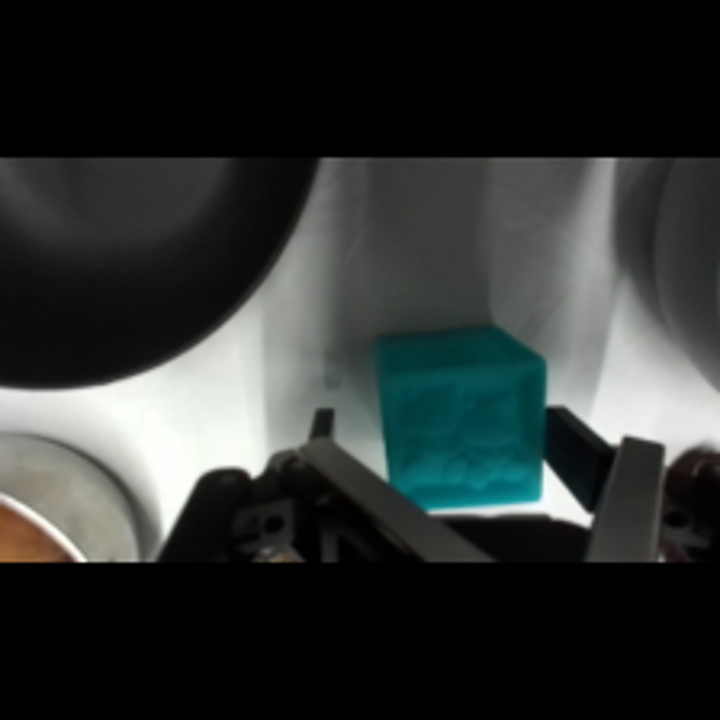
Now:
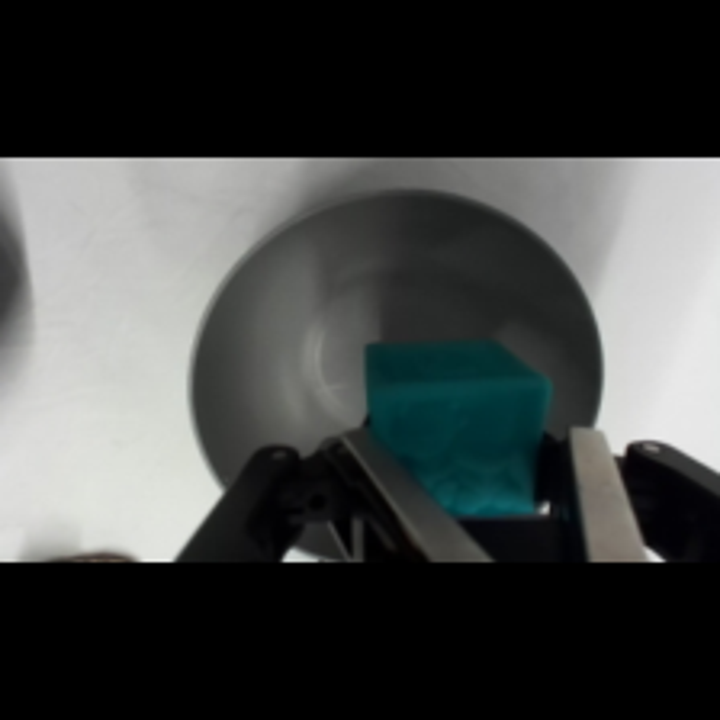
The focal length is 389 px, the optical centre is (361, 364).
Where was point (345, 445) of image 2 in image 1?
on the gripper
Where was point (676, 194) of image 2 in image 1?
out of view
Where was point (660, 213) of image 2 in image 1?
out of view
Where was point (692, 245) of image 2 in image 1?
out of view
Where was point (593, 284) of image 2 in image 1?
out of view
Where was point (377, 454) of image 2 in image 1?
on the gripper
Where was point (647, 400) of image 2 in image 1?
out of view
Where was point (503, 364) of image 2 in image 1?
on the gripper
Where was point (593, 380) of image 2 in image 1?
out of view
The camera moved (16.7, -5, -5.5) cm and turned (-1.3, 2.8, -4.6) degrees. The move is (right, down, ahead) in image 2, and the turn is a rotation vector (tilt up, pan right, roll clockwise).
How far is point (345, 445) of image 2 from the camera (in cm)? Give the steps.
In image 1: it moves with the camera, so can't triangulate
Depth by eye ~ 11.0 cm
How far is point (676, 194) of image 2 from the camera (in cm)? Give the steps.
In image 1: out of view, so can't triangulate
Depth by eye ~ 20.0 cm
